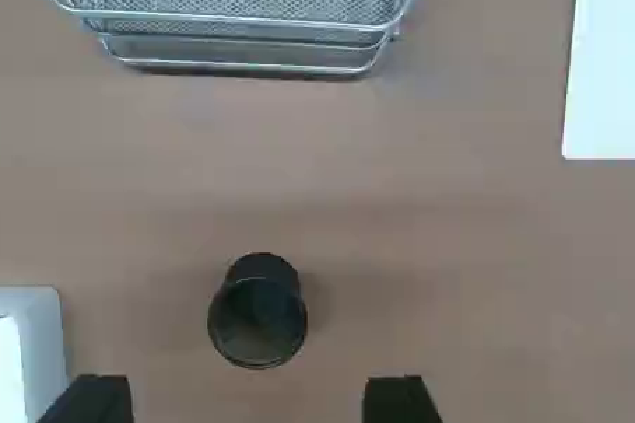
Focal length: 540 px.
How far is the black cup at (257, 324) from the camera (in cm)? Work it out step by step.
Real span: about 11.8 cm
Opposite edges: (257, 252), (257, 369)
Span in the image = 369 - 252 = 117 px
Depth = focal length * real span / span in the image = 540 * 11.8 / 117 = 54.5 cm
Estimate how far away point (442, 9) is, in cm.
52.7
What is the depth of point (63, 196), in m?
0.56
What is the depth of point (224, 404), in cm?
60.7
